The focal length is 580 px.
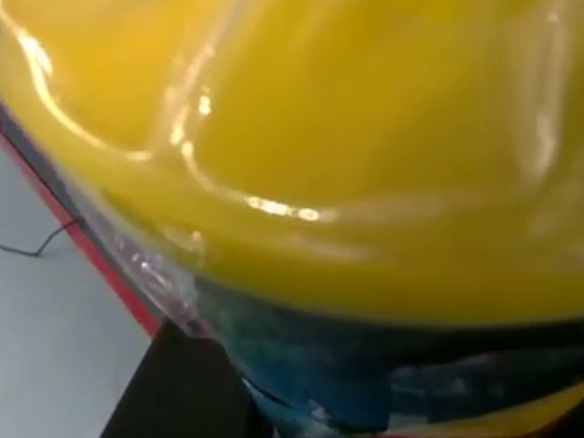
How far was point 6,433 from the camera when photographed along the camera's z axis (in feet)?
4.243

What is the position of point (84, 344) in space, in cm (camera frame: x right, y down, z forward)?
(-45.8, 27.7, 135.7)

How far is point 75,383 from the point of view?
131.7 cm

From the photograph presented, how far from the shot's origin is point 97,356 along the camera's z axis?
4.383 feet

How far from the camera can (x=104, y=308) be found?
138.8cm

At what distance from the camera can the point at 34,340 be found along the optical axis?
1.389 metres

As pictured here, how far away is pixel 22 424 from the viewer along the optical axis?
4.256ft

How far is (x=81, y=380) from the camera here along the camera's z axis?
1.319m

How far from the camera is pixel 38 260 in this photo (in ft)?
4.891

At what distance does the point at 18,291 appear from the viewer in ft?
4.797
